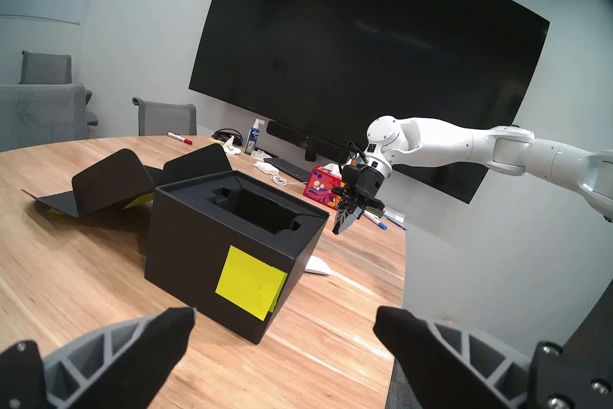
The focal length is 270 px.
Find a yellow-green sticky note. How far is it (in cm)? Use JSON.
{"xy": [251, 283], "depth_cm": 34.8}
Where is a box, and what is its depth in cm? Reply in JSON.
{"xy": [231, 244], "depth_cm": 33.9}
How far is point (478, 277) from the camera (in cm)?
144.7
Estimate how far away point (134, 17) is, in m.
1.61
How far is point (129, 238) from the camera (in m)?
0.49
